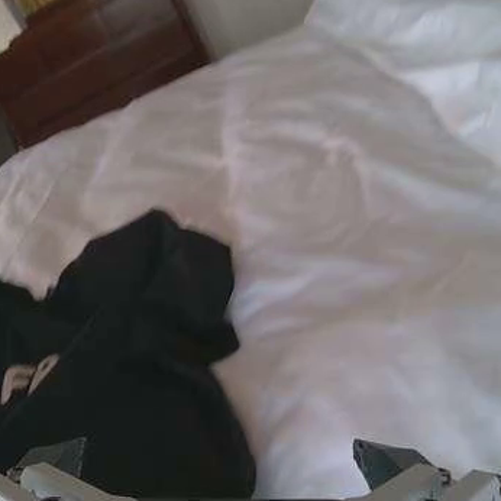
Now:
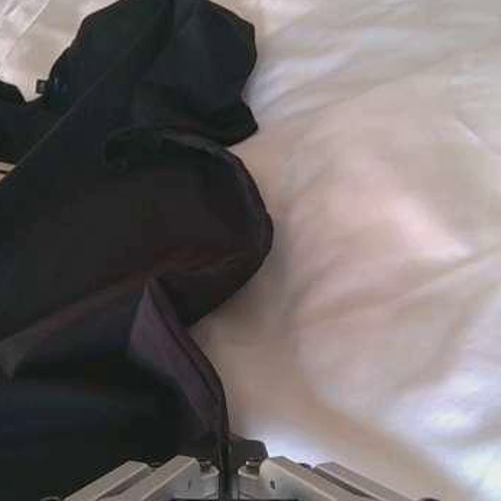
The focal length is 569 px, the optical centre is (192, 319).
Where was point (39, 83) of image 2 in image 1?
[50, 290]
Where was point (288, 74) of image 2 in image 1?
[262, 292]
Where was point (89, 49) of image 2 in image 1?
[92, 267]
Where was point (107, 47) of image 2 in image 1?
[108, 266]
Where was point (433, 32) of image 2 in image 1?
[376, 265]
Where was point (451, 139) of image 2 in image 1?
[391, 387]
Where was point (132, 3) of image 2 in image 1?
[127, 232]
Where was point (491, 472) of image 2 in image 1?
out of view
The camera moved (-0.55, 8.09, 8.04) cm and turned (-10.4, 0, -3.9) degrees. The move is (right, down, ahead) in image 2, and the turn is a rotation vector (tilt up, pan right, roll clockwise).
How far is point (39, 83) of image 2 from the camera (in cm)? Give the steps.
In image 1: (50, 290)
Lens distortion: small
Without the rotation = (50, 290) rotated by (10.4, 0, 3.9) degrees = (52, 174)
Disparity in y = 174 − 83 = 91 px
Pixels from centre = 174 − 319 = -145 px
Depth = (focal length × move down − pixels from centre × move ahead) ÷ disparity = (569 × 8.09 − (-145) × 8.04) ÷ 91 = (4603.21 − (-1165.8)) ÷ 91 = 5769.01 ÷ 91 = 63.4 cm
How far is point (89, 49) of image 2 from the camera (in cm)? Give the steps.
In image 1: (92, 267)
Lens distortion: small
Without the rotation = (92, 267) rotated by (10.4, 0, 3.9) degrees = (96, 153)
Disparity in y = 153 − 49 = 104 px
Pixels from centre = 153 − 319 = -166 px
Depth = (focal length × move down − pixels from centre × move ahead) ÷ disparity = (569 × 8.09 − (-166) × 8.04) ÷ 104 = (4603.21 − (-1334.64)) ÷ 104 = 5937.85 ÷ 104 = 57.1 cm
